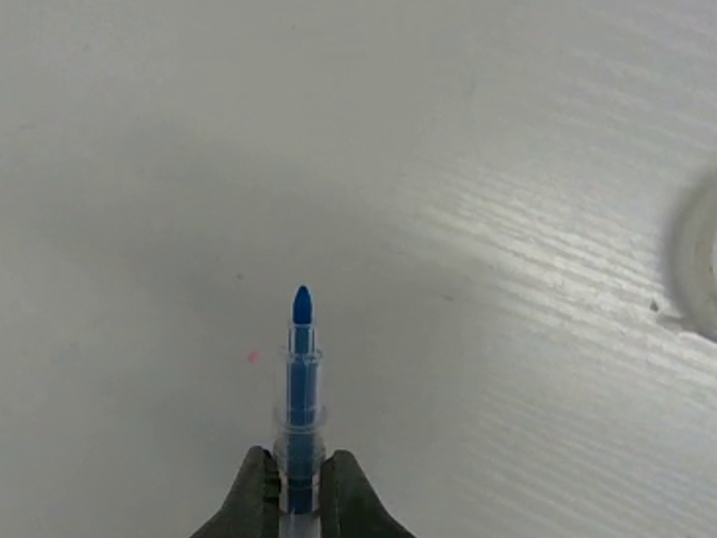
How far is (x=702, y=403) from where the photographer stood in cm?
21.3

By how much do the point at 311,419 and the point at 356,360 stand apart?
0.092 m

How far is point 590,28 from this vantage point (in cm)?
22.0

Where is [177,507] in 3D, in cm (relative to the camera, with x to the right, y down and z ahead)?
(-5.6, 7.4, 23.0)

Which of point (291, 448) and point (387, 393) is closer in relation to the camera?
point (291, 448)

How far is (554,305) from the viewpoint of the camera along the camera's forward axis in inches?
8.61

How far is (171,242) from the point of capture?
0.761 feet

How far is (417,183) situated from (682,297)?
0.079m

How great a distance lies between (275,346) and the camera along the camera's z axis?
0.747ft

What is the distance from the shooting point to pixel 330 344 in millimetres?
226

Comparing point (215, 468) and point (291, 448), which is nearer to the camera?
point (291, 448)

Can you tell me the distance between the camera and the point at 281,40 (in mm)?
230

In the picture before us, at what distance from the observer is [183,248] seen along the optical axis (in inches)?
9.12

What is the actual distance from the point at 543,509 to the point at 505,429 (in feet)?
0.083

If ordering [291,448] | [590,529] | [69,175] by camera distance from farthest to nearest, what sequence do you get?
[69,175]
[590,529]
[291,448]

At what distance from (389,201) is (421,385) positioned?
5.4 cm

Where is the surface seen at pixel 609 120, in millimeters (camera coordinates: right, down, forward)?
(68, -40, 219)

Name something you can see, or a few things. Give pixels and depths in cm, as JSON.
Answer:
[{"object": "thin blue pen", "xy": [299, 364], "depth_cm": 12.7}]
